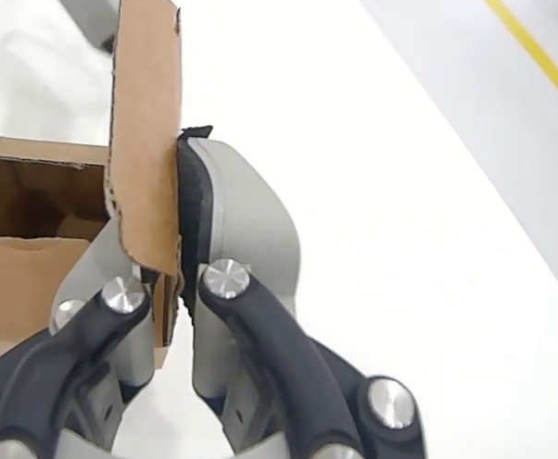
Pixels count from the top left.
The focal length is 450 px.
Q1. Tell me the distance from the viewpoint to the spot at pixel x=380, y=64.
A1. approx. 0.389 meters

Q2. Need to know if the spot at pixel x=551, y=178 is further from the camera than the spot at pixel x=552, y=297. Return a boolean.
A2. true

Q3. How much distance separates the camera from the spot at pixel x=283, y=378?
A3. approx. 0.074 meters

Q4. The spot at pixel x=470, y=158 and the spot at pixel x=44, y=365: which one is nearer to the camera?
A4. the spot at pixel x=44, y=365

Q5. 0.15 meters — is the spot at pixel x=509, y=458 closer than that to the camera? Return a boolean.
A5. false

